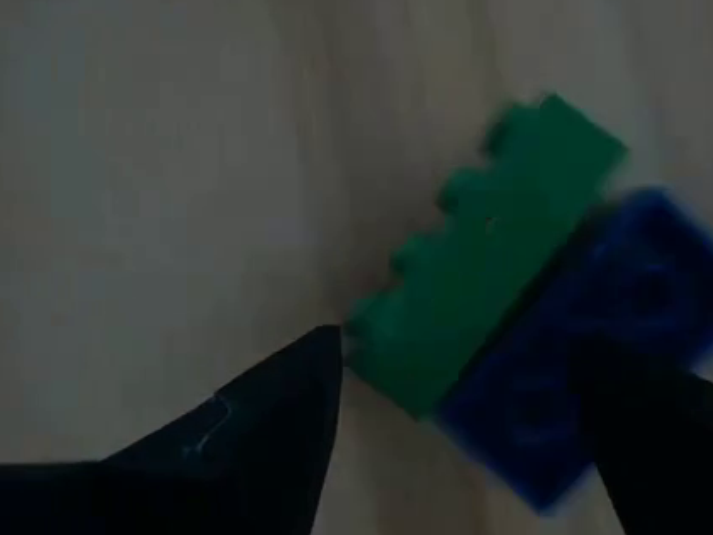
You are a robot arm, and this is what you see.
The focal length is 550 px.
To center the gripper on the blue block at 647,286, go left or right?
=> Right
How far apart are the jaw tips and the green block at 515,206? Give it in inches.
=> 1.2 in
